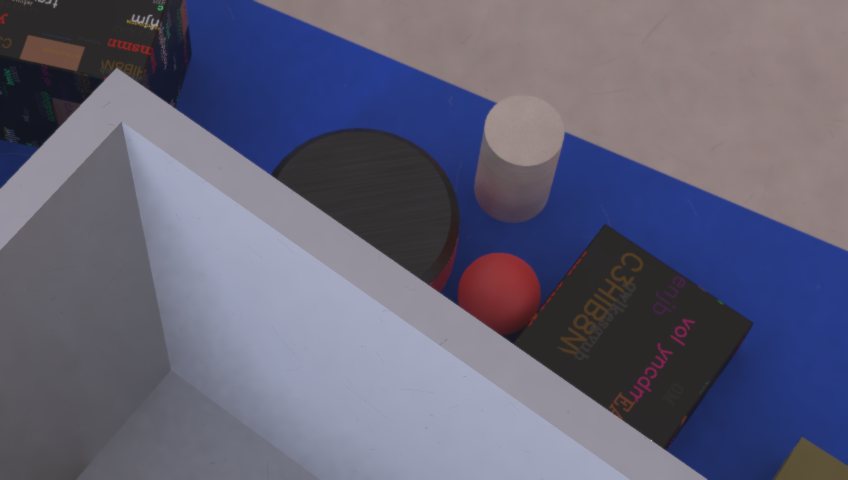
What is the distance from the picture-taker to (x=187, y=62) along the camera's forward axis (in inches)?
32.51

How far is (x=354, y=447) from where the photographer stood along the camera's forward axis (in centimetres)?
68.1

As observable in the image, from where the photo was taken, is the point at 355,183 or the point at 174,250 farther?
the point at 355,183

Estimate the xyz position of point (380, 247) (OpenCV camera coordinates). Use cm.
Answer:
(-1.8, 0.3, 75.9)

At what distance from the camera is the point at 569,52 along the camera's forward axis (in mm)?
1772

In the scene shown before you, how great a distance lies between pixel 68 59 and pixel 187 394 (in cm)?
14.7

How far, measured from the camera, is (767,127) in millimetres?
1749

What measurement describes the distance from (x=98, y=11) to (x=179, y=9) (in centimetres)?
4.4

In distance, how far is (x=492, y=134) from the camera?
0.762m

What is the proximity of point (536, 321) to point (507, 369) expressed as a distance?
0.708 ft

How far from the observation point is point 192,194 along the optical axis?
0.579m

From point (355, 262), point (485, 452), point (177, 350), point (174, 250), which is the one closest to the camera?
point (355, 262)

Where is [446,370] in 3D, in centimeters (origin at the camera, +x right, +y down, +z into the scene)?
(0.7, 4.0, 55.5)

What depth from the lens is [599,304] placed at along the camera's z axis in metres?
0.760

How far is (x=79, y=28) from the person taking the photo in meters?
0.746

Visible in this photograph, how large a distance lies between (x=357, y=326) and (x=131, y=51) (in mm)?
220

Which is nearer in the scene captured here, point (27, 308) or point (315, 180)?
point (27, 308)
